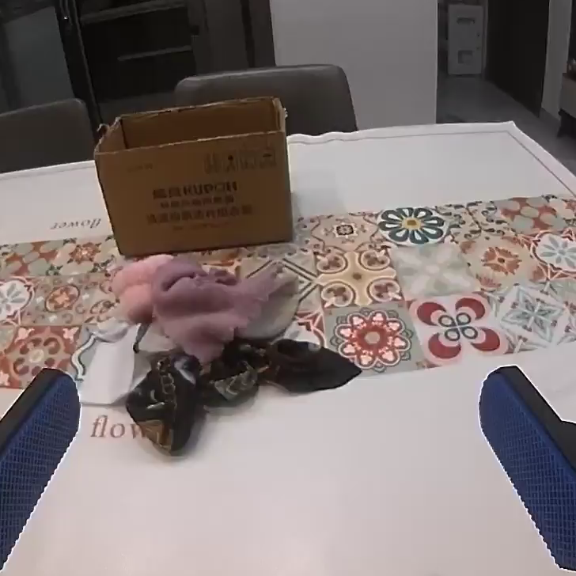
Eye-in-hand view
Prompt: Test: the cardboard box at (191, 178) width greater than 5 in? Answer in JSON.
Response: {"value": true}

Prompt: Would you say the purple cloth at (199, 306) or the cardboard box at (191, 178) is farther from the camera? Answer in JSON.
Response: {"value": "cardboard box"}

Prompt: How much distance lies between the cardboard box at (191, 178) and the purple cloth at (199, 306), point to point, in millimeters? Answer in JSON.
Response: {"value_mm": 178}

